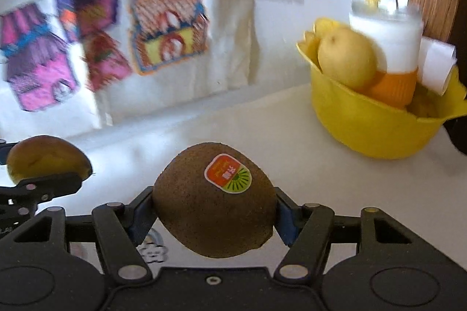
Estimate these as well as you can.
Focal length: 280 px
What gripper opening do I need for the kiwi? Use cm.

5.6

depth check: the kiwi vs the pear, which is farther

pear

How far back from the lens is the bowl? Use cm.

22.4

